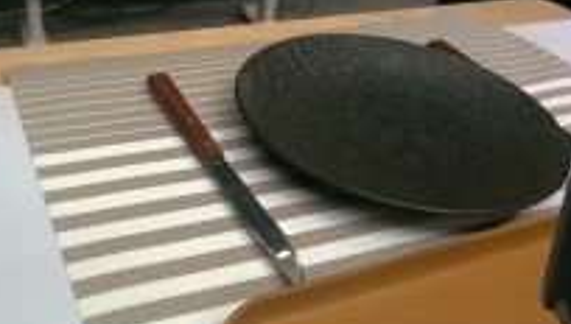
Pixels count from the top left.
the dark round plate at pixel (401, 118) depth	424 mm
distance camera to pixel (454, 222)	354 mm
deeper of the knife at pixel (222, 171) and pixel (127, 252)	the knife at pixel (222, 171)
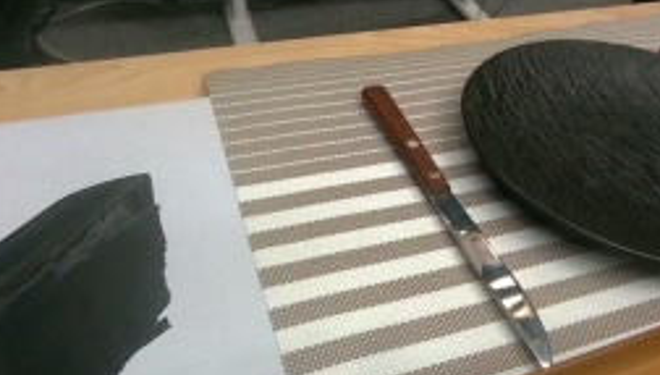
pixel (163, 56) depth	442 mm
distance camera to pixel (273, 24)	1799 mm
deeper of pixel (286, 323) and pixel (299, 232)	pixel (299, 232)
